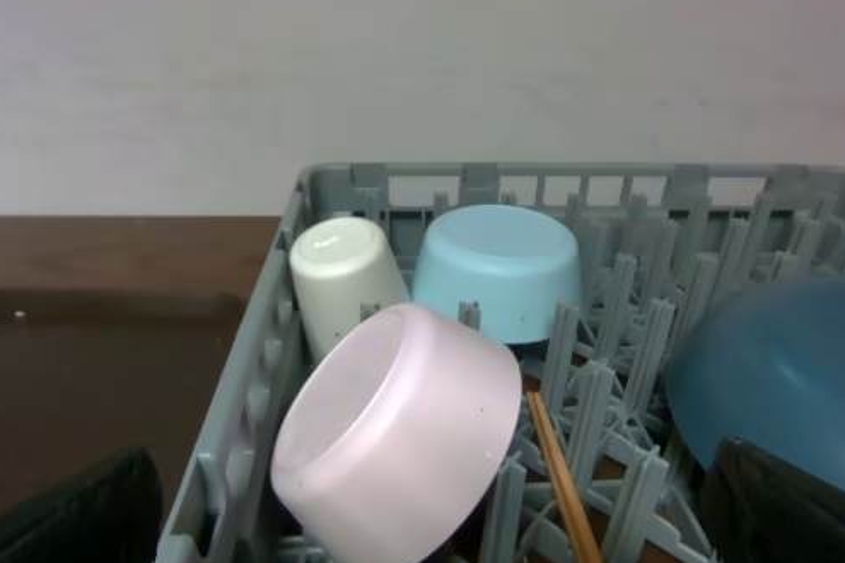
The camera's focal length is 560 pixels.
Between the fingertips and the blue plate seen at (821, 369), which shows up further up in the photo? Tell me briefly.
The blue plate seen at (821, 369) is further up in the photo.
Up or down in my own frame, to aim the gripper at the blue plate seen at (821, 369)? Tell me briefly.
It's down.
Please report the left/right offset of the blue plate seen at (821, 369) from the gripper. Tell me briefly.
Maybe 16.0 centimetres to the right.
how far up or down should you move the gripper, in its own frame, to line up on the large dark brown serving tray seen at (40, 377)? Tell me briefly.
The gripper should go 13.8 centimetres down.
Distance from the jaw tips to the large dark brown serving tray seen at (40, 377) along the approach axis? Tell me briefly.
Approx. 23.7 centimetres.
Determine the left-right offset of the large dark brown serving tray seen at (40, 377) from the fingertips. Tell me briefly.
My estimate is 26.0 centimetres to the left.
